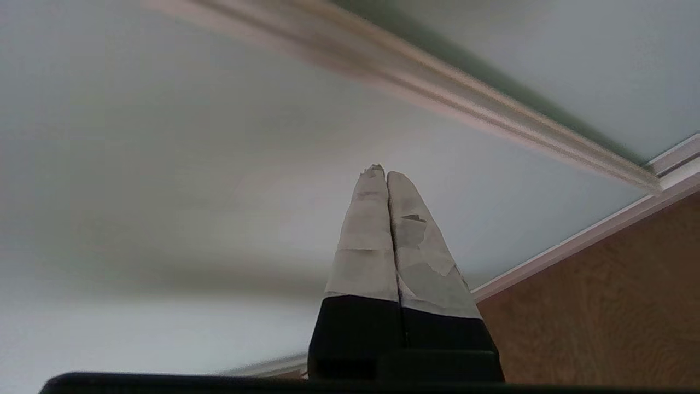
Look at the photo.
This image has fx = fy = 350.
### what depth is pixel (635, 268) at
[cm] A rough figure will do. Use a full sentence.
Seen from the camera, pixel (635, 268) lies at a depth of 59 cm.

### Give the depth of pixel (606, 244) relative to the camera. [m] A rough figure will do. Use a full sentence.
Looking through the camera, pixel (606, 244) is about 0.63 m away.

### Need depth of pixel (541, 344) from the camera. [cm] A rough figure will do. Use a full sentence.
The z-distance from the camera to pixel (541, 344) is 67 cm.

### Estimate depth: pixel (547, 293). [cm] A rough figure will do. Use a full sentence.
From the lens, pixel (547, 293) is about 69 cm away.

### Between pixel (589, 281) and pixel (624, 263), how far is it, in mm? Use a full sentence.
The actual distance between pixel (624, 263) and pixel (589, 281) is close to 64 mm.

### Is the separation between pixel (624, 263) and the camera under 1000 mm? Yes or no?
Yes.

